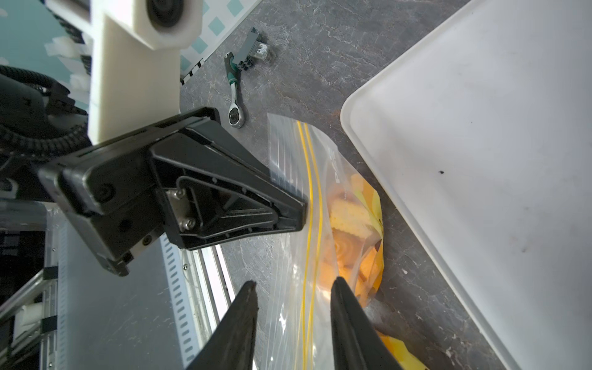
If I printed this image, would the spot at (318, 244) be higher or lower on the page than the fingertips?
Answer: higher
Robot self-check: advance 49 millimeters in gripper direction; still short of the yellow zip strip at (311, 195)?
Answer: no
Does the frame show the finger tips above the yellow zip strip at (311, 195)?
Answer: no
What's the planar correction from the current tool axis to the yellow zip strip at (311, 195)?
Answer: right 10 millimeters and up 31 millimeters
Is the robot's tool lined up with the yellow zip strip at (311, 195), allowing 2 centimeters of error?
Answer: no
